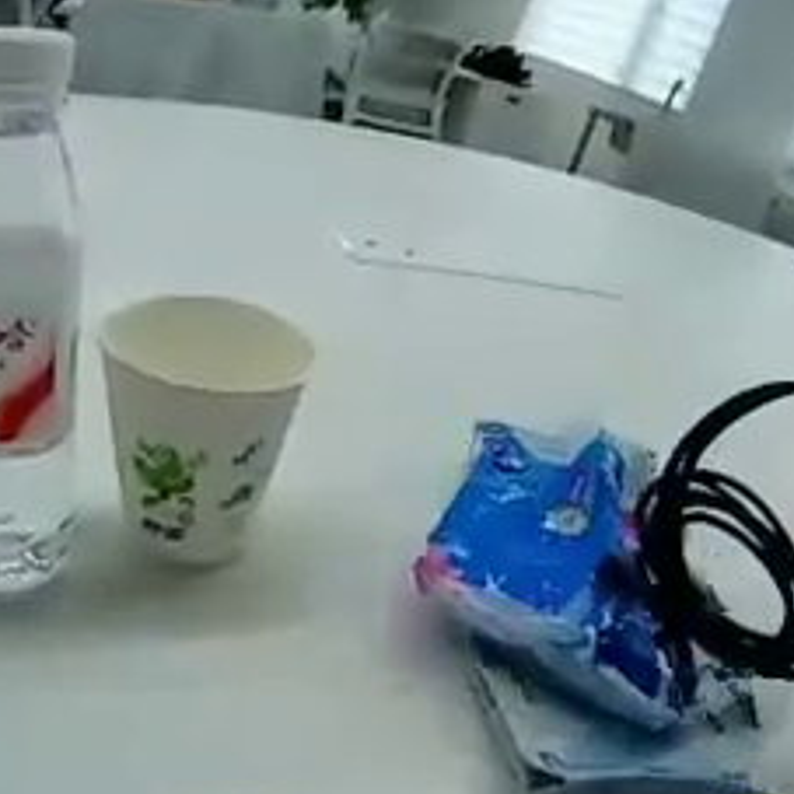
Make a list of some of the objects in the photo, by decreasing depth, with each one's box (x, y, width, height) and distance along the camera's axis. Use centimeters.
- gray office chair: [343, 24, 119, 116]; 308.6 cm
- gray office chair: [192, 7, 144, 112]; 103.4 cm
- blue plastic packet: [413, 420, 297, 311]; 26.9 cm
- paper cup: [98, 297, 217, 266]; 20.5 cm

